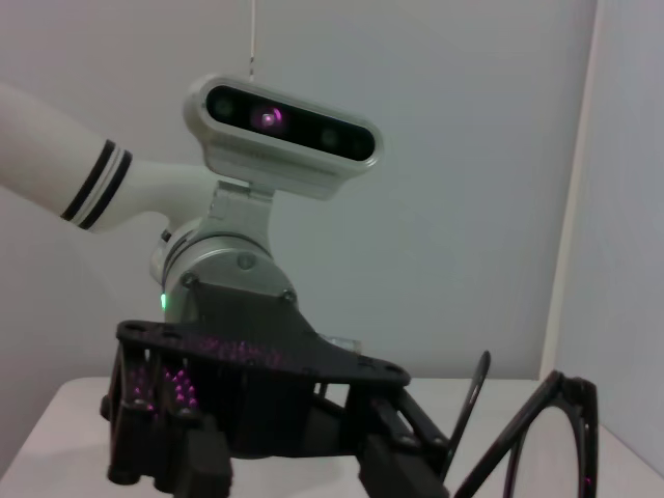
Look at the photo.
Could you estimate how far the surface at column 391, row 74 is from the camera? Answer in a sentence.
In camera coordinates, the surface at column 391, row 74 has a depth of 643 millimetres.
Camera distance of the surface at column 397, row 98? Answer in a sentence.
The camera sees the surface at column 397, row 98 at a depth of 649 millimetres.
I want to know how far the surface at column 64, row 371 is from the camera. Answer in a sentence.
The distance between the camera and the surface at column 64, row 371 comes out to 654 millimetres.
